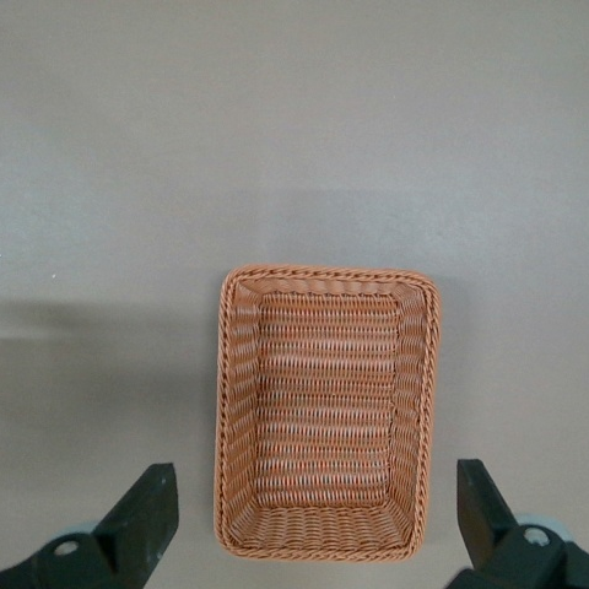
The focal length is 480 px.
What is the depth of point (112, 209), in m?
0.576
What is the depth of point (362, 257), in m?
0.586
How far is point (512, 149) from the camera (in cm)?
57.9
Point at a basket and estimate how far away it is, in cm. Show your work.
Pixel: (328, 349)
Edges: (322, 559), (331, 268)
Size in pixels = sqrt((331 - 322)^2 + (559 - 268)^2) = 291 px
True size ≈ 33.5 cm
Depth = focal length * true size / size in pixels = 480 * 33.5 / 291 = 55.3 cm
